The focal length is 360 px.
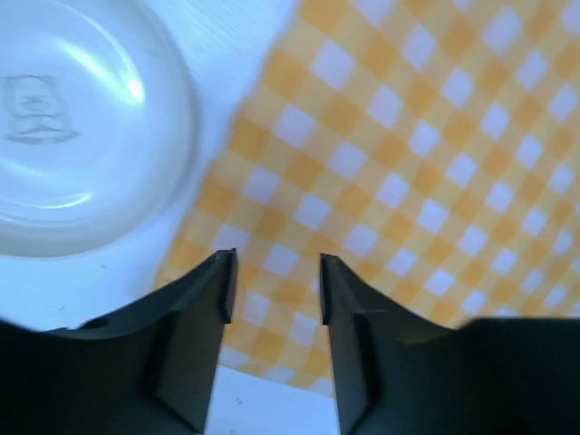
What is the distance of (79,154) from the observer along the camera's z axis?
0.25 meters

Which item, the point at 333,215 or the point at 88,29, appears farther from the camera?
the point at 333,215

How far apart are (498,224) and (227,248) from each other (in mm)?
261

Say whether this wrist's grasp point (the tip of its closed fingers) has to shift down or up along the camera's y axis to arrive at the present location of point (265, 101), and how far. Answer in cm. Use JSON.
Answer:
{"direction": "up", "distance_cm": 10.0}

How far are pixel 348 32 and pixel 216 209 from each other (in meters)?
0.16

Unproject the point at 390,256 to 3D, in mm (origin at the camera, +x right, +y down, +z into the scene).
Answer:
(92, 32, 329)

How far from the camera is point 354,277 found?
0.369ft

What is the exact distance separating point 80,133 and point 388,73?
226mm

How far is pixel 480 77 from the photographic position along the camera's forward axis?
29.0 cm

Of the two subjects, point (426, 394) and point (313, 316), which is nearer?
point (426, 394)

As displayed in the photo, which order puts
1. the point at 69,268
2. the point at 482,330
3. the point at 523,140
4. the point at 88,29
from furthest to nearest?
the point at 523,140 → the point at 69,268 → the point at 88,29 → the point at 482,330

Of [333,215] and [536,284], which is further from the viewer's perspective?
[536,284]

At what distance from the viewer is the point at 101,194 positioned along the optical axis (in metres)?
0.26

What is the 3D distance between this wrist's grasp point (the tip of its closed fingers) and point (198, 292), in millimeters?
54

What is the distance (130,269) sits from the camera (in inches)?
11.20

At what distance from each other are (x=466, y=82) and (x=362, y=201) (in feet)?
0.42

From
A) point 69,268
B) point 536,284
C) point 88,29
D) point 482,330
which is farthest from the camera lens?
point 536,284

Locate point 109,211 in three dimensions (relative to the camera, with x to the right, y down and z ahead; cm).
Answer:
(-13.7, -0.7, 26.8)

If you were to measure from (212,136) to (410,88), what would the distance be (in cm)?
15.7

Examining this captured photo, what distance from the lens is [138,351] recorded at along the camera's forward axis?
6.1 cm

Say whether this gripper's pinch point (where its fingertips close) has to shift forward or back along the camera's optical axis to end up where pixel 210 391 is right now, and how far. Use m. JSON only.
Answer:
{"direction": "back", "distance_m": 0.035}

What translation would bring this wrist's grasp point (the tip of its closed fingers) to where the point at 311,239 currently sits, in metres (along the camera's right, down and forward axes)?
(0.024, -0.001, 0.156)

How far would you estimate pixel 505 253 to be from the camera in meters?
0.36

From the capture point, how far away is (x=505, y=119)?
308mm

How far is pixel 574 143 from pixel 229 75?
323mm

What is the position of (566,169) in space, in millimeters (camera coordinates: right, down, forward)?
(267, -50, 339)

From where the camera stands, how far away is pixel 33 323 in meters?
0.28
